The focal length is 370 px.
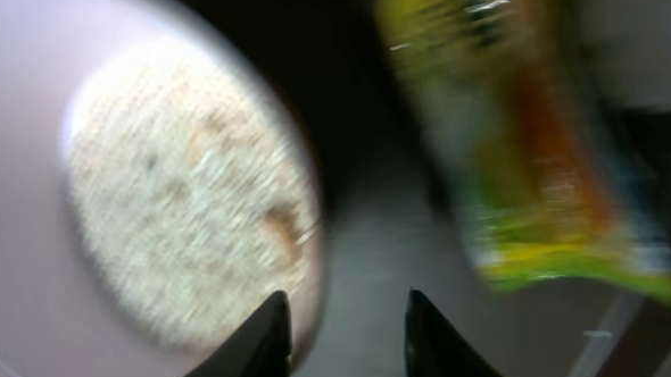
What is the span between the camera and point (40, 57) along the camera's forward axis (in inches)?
5.05

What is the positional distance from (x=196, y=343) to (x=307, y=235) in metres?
0.074

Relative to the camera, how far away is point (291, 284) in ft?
0.452

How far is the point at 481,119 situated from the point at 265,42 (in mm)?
67

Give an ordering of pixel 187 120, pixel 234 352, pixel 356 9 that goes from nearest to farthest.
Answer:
pixel 234 352, pixel 356 9, pixel 187 120

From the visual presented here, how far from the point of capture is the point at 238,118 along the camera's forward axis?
0.399ft

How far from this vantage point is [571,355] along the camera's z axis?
0.413 ft

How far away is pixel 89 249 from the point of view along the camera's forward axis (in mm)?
152

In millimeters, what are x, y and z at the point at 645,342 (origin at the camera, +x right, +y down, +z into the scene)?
(103, 51, 119)

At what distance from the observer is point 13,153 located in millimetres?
142

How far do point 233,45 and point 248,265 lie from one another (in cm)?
7.7

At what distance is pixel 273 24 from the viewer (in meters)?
0.110

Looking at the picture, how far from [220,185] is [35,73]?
0.076 meters

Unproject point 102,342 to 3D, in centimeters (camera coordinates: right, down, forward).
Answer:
(-10.1, 6.7, 16.1)

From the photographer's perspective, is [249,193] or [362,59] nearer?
[362,59]

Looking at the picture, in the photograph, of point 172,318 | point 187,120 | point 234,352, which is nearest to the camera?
point 234,352

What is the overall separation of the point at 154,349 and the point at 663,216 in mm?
193

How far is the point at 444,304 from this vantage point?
0.129 m

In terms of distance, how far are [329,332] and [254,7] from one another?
116mm

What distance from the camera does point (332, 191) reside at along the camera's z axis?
123mm

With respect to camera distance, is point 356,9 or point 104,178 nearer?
point 356,9

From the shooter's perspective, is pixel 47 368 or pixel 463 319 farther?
pixel 47 368

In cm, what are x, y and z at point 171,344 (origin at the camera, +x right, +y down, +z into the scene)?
(-7.0, 6.7, 15.8)
